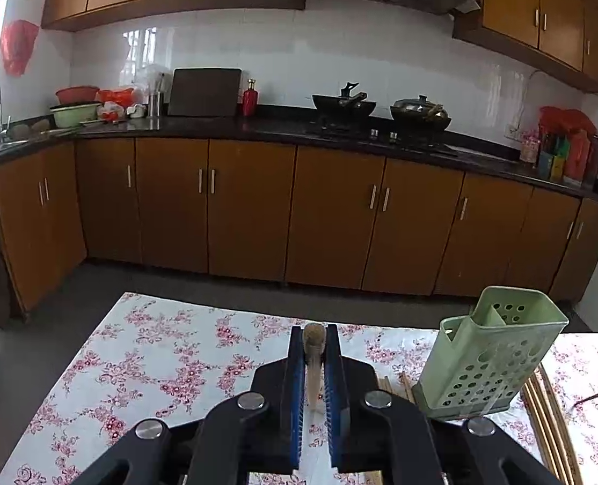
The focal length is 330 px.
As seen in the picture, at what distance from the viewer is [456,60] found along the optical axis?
1.567 metres

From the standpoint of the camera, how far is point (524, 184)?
1.289m

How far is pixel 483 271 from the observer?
149.3cm

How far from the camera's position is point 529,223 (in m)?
1.363

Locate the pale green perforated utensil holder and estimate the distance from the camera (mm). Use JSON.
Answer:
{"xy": [487, 355], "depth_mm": 251}

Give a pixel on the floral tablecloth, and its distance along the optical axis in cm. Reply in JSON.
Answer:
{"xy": [166, 377], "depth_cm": 31.9}

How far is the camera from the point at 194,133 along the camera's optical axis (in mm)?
1305

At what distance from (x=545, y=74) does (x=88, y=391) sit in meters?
2.534

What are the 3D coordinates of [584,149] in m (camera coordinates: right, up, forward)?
(1.633, 0.558, 1.321)

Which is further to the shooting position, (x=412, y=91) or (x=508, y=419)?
(x=412, y=91)

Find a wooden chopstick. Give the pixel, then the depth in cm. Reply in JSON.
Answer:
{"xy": [314, 365], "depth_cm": 12.0}

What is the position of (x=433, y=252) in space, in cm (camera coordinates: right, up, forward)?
(62.9, -4.3, 146.6)

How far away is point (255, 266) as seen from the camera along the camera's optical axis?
1.546m

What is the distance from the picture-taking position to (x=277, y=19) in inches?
60.96

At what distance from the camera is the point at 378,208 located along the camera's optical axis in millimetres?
1392

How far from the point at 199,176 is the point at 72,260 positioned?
0.842 metres

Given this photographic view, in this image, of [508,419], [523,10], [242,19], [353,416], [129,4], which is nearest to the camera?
[353,416]

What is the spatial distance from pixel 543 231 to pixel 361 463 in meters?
1.806

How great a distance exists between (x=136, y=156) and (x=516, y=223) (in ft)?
5.975

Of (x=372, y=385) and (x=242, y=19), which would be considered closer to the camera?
(x=372, y=385)
